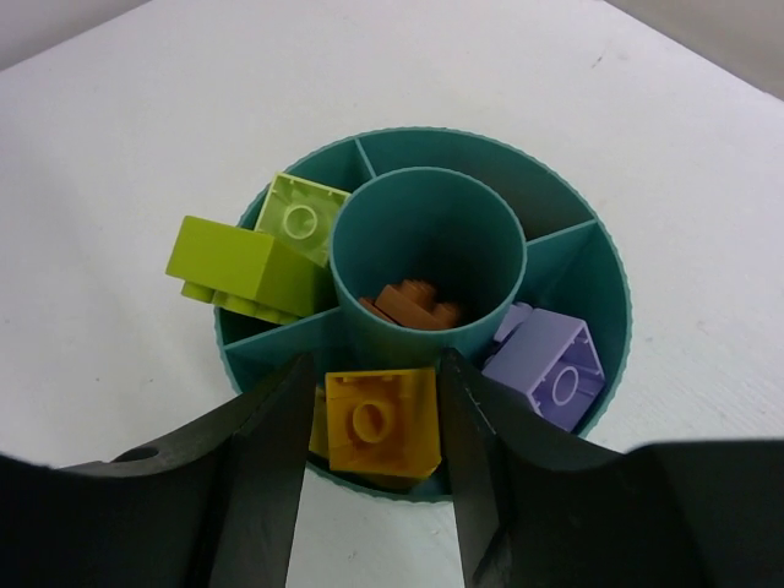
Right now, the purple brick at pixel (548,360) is 0.051 m from the gripper tips.
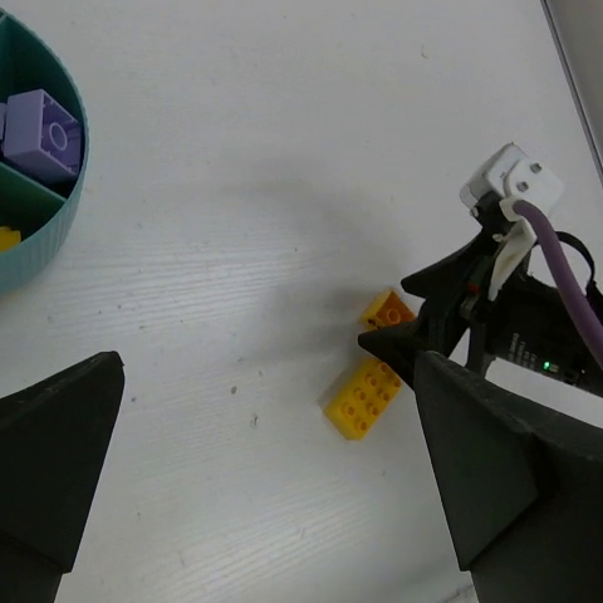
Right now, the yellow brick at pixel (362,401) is 0.243 m from the gripper tips.
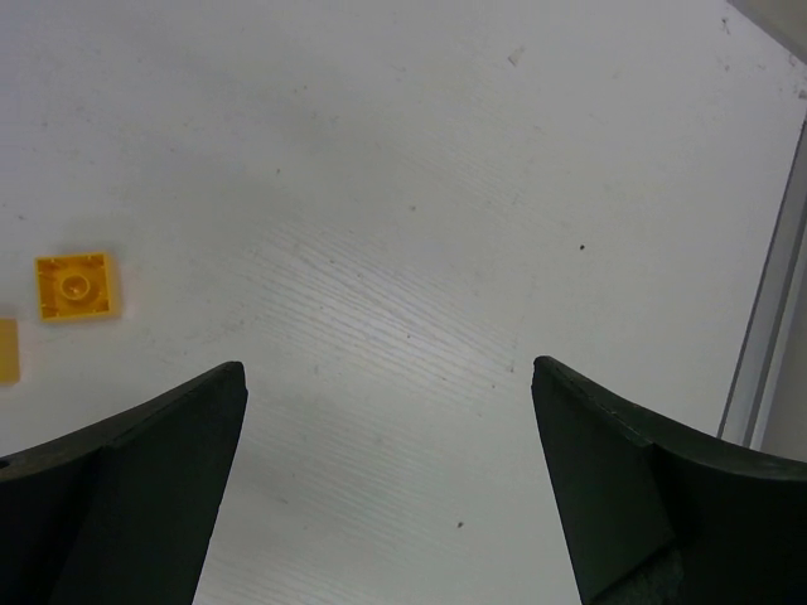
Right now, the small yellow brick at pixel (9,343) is 0.215 m from the gripper tips.
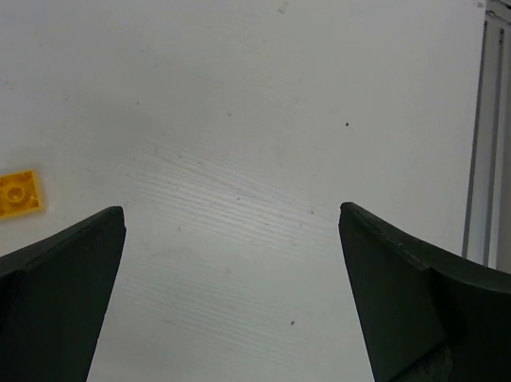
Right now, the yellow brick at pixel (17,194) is 0.215 m from the gripper tips.
